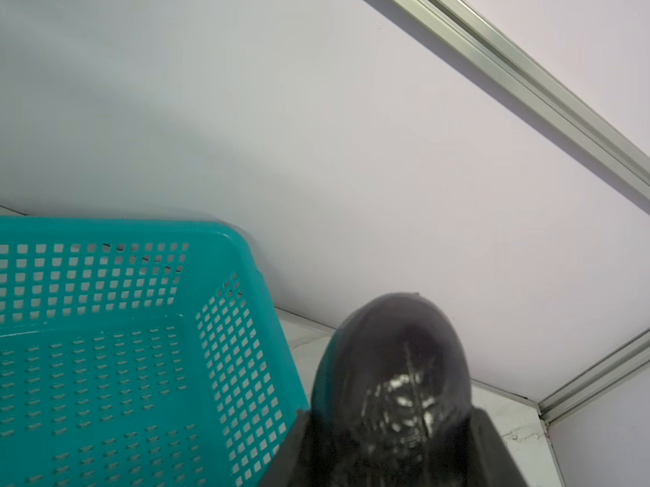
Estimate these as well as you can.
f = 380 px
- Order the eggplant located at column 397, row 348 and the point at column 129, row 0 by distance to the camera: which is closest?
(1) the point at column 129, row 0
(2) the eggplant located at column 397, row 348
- (2)
